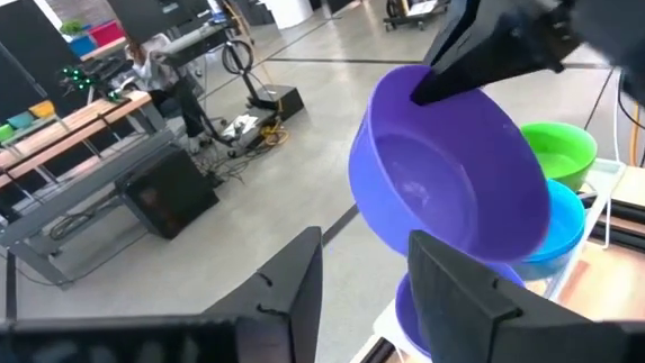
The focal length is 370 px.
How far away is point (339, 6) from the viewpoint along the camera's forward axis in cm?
554.9

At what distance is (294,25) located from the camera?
19.608ft

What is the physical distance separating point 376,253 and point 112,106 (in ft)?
6.640

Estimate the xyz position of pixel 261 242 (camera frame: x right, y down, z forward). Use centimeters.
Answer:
(-36.3, 36.5, 220.6)

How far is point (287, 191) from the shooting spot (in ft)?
8.296

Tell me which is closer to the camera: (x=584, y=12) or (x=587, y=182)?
(x=584, y=12)

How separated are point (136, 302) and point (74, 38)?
384.1cm

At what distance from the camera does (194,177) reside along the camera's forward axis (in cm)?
261.2

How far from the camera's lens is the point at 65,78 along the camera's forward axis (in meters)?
2.702

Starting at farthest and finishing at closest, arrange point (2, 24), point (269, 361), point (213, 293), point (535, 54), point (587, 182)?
point (2, 24) → point (213, 293) → point (587, 182) → point (535, 54) → point (269, 361)

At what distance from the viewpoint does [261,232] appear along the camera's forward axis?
2277mm

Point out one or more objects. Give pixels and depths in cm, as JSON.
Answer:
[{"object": "held bowl", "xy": [456, 183], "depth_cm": 23.7}]

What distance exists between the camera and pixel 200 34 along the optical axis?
2902 millimetres

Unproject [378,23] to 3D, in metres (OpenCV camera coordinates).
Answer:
(0.752, -2.114, 4.816)

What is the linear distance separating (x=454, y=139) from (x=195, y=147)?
133.40 inches

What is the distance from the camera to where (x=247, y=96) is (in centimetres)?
403.2

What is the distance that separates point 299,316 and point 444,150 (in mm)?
196

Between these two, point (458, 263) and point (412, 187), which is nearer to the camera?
point (458, 263)
